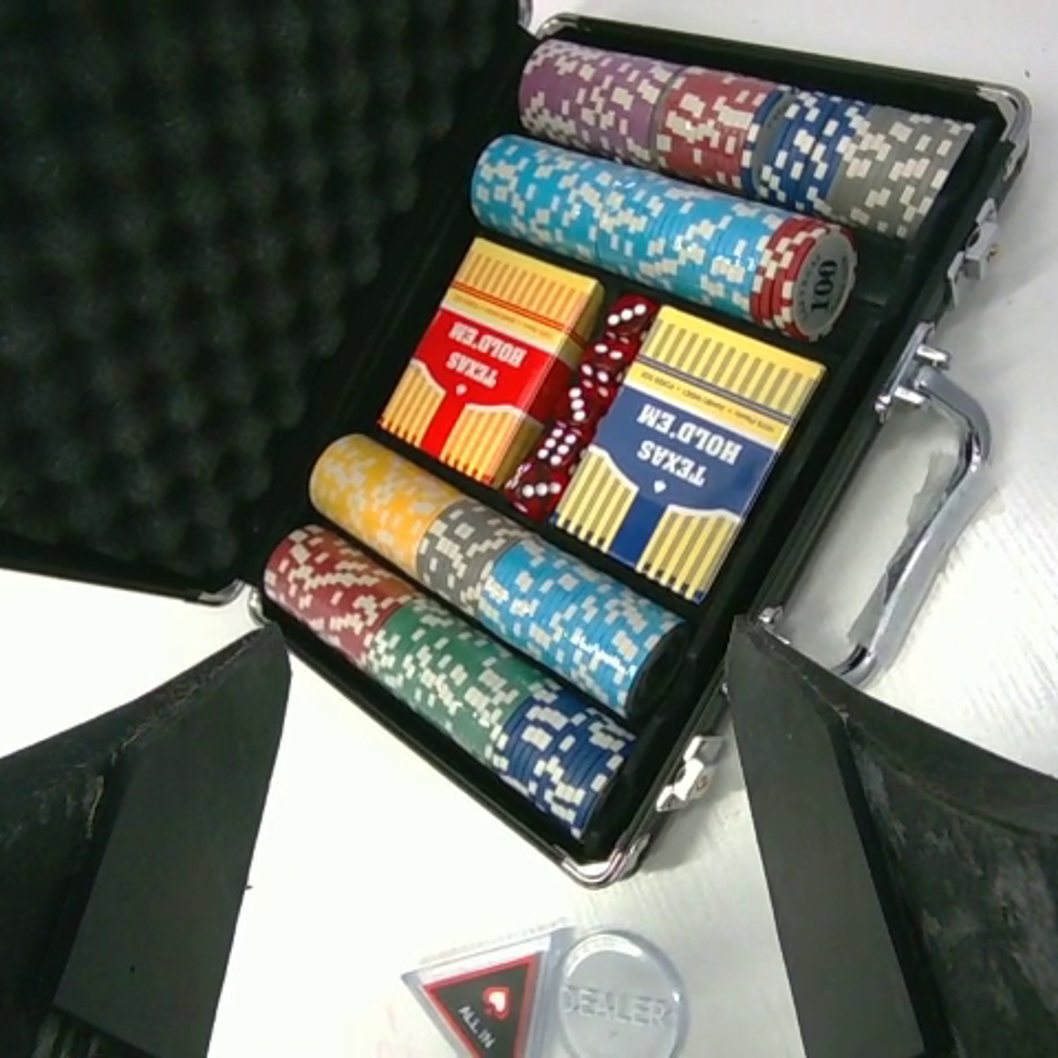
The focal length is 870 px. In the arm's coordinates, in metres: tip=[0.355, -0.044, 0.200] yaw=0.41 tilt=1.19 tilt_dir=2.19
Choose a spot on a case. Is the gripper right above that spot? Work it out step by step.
Case: at (155, 236)
Going straight down, the gripper lands at: (769, 708)
Offset right in the image ~ -0.166 m
Offset up in the image ~ 0.160 m
Image right, in the arm's axes = (cos(yaw), sin(yaw)) = (cos(0.41), sin(0.41)) = (0.917, 0.399)
Image up, in the arm's axes = (-sin(yaw), cos(yaw)) = (-0.399, 0.917)
Move = offset right * image right + offset up * image up = -0.166 * (0.917, 0.399) + 0.160 * (-0.399, 0.917) = (-0.216, 0.080) m
Goal = tip + move = (0.355, -0.044) + (-0.216, 0.080) = (0.139, 0.036) m
Length of the move = sqrt((-0.216)**2 + 0.080**2) = 0.230 m
Lined up (within 0.02 m)? 0.230 >= 0.02, so no
